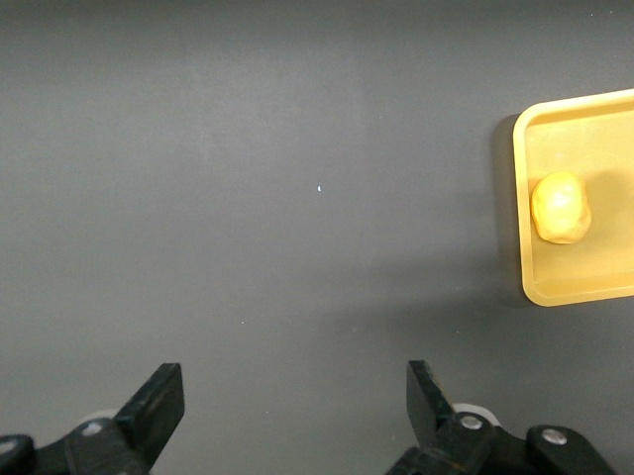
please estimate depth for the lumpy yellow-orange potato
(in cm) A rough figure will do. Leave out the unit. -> 46
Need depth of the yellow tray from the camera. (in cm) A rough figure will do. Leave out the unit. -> 49
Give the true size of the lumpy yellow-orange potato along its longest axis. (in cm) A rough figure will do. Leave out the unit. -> 9
